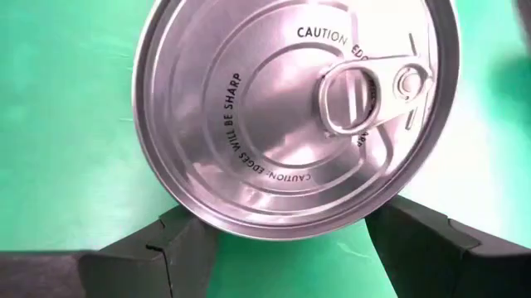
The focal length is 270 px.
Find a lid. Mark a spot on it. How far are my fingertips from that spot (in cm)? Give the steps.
Where the fingertips would meet: pixel (293, 198), depth ≈ 11.0 cm
Lid: pixel (294, 90), depth ≈ 7.5 cm
Ahead = object depth − fingertip depth = 7.5 − 11.0 = -3.5 cm
Right of the fingertips ≈ -0.3 cm
Down from the fingertips ≈ -3.6 cm
Straight-line distance = √(ahead² + right² + down²) = √((-3.5)² + (-0.3)² + (-3.6)²) = 5.0 cm
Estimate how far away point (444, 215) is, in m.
0.075
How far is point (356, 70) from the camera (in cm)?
7.4
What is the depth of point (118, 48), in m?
0.128
